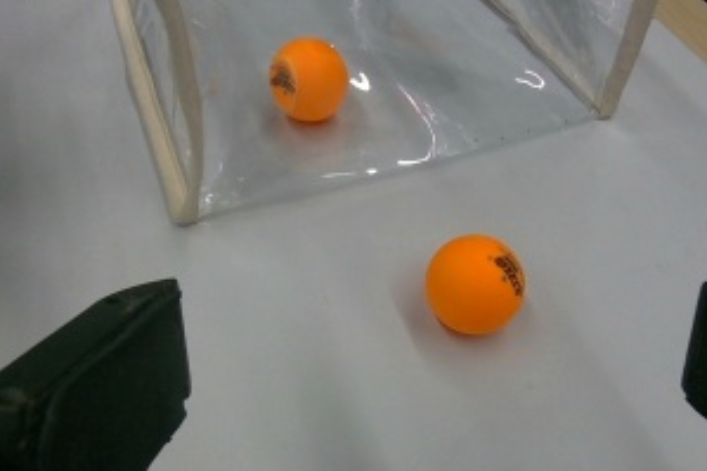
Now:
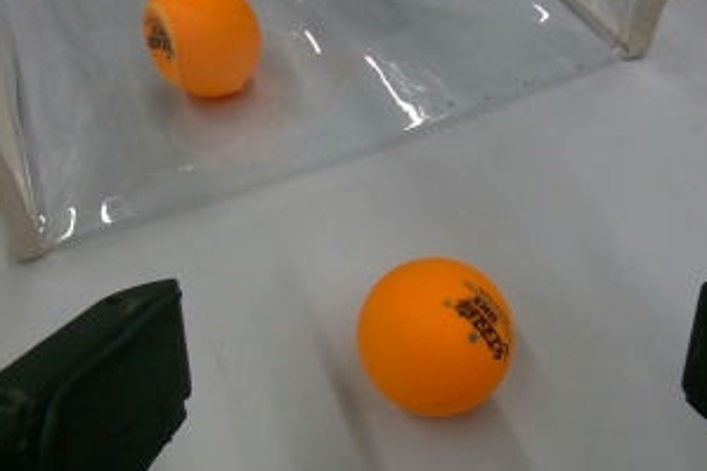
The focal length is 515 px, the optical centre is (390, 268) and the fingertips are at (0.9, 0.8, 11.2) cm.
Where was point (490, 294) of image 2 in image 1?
[513, 256]
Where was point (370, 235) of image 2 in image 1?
[421, 224]
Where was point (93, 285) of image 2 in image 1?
[233, 244]
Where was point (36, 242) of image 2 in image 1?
[196, 212]
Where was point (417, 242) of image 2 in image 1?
[455, 230]
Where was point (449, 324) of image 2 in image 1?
[489, 269]
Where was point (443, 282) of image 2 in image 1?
[485, 246]
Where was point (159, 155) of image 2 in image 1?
[271, 159]
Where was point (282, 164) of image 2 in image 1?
[359, 173]
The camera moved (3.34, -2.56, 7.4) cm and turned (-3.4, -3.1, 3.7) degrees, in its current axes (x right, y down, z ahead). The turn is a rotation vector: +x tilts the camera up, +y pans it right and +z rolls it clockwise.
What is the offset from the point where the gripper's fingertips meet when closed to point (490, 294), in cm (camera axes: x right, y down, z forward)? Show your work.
Match in image 1: (513, 256)
Lens distortion: small
Corrected for the turn = (513, 256) rotated by (3.4, 3.1, -3.7) degrees = (541, 216)
Shift in y = 216 - 294 = -78 px
Pixels from centre = 216 - 268 = -52 px
Depth = (focal length × move down - pixels from centre × move ahead) / shift = (515 × (-2.56) - (-52) × 7.4) / (-78) = (-1318.4 - (-384.8)) / (-78) = -933.6 / (-78) = 12.0 cm
Right of the camera = (x - centre x) × depth / focal length = (490 - 390) × 12.0 / 515 = 2.3 cm
Down from the camera = (y - centre y) × depth / focal length = (294 - 268) × 12.0 / 515 = 0.6 cm
Offset = (right, down, depth) - fingertips = (2.3, 0.6, 12.0) - (0.9, 0.8, 11.2) = (1.4, -0.2, 0.8) cm
Between the fingers? maybe
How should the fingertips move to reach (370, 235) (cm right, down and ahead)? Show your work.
Match in image 1: (421, 224)
Lens distortion: small
Corrected for the turn = (421, 224) rotated by (3.4, 3.1, -3.7) degrees = (445, 190)
Shift in x = 445 - 370 = 75 px
Pixels from centre = 445 - 390 = 55 px
Depth = (focal length × move right - pixels from centre × move ahead) / shift = (515 × 3.34 - 55 × 7.4) / 75 = (1720.1 - 407) / 75 = 1313.1 / 75 = 17.5 cm
Right of the camera = (x - centre x) × depth / focal length = (370 - 390) × 17.5 / 515 = -0.7 cm
Down from the camera = (y - centre y) × depth / focal length = (235 - 268) × 17.5 / 515 = -1.1 cm
Offset = (right, down, depth) - fingertips = (-0.7, -1.1, 17.5) - (0.9, 0.8, 11.2) = (-1.6, -1.9, 6.3) cm
Between the fingers? no
